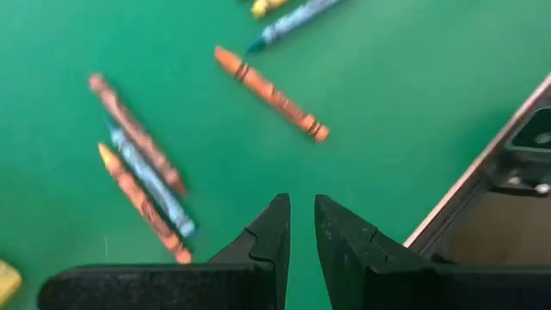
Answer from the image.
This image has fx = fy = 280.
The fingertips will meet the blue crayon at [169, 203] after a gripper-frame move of 8 cm left, 3 cm down and 6 cm forward.
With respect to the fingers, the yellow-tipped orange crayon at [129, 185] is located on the left.
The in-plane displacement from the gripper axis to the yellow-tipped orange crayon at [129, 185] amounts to 10 cm left and 2 cm down.
